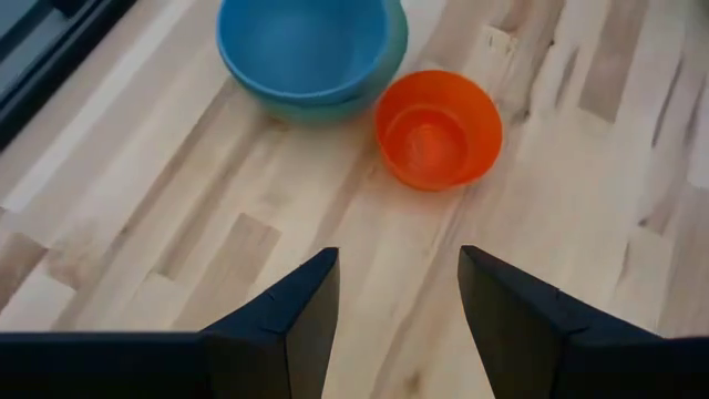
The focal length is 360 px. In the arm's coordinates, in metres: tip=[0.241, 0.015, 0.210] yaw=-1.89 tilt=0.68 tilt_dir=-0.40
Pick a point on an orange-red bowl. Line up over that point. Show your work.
Orange-red bowl: at (438, 126)
Spot straight below the gripper: (355, 305)
Offset right in the image ≈ 0.085 m
Offset up in the image ≈ 0.176 m
Image right, in the arm's axes = (cos(yaw), sin(yaw)) = (cos(-1.89), sin(-1.89)) = (-0.314, -0.949)
Image up, in the arm's axes = (-sin(yaw), cos(yaw)) = (0.949, -0.314)
Move = offset right × image right + offset up × image up = 0.085 × (-0.314, -0.949) + 0.176 × (0.949, -0.314) = (0.140, -0.136) m
New position = tip + move = (0.241, 0.015) + (0.140, -0.136) = (0.381, -0.121) m
Distance to move = √(0.140² + (-0.136)²) = 0.195 m
Lined up to begin with (within 0.02 m)? 0.195 ≥ 0.02, so no
